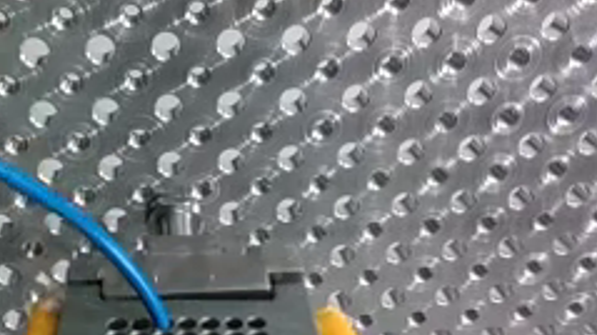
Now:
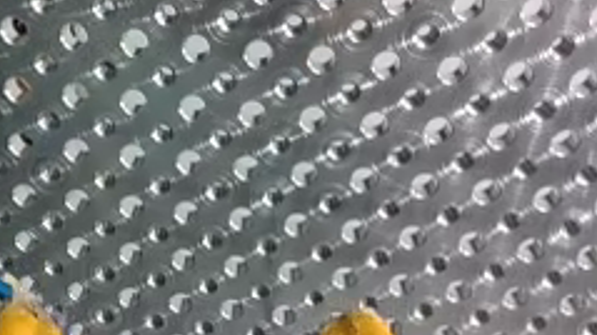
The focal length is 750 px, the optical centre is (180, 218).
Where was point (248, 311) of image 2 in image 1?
[130, 165]
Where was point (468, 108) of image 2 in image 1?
out of view
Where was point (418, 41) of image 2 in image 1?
out of view
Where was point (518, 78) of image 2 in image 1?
out of view
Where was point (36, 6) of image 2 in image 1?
out of view
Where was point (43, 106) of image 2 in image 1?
out of view
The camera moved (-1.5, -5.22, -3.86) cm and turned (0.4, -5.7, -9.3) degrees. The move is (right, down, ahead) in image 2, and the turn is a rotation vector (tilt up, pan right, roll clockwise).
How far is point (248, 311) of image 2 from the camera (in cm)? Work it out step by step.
Match in image 1: (130, 165)
Lens distortion: small
Without the rotation = (130, 165) rotated by (-0.4, 5.7, 9.3) degrees = (213, 169)
Disparity in y = 169 - 311 = -142 px
Pixels from centre = 169 - 218 = -49 px
Depth = (focal length * move down - pixels from centre * move ahead) / disparity = (750 * (-5.22) - (-49) * (-3.86)) / (-142) = (-3915 - 189.14) / (-142) = -4104.14 / (-142) = 28.9 cm
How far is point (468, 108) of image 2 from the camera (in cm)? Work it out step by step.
Match in image 1: out of view, so can't triangulate
Depth: about 24.3 cm
